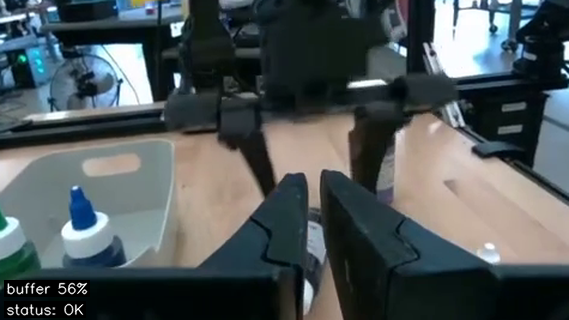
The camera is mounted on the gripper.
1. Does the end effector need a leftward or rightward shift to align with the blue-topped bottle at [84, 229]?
Easy: left.
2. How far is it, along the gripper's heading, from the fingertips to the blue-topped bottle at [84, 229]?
Looks like 9.4 centimetres.
